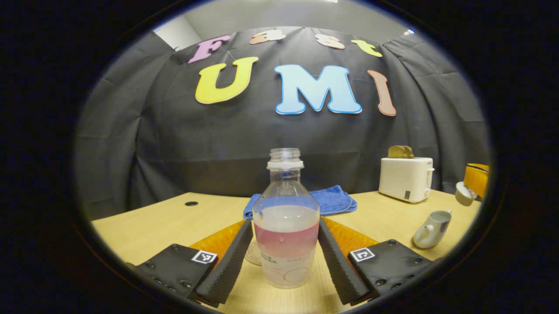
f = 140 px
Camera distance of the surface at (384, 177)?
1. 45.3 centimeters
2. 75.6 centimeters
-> 1.
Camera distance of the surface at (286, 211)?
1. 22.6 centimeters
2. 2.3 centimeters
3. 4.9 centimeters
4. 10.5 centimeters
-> 4.
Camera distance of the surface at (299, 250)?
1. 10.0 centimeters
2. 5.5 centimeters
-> 1.
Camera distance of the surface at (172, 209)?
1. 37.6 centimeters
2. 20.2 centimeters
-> 1.
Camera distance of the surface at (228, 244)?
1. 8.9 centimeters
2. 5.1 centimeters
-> 1.
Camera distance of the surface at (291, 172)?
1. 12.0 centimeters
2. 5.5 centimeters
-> 1.
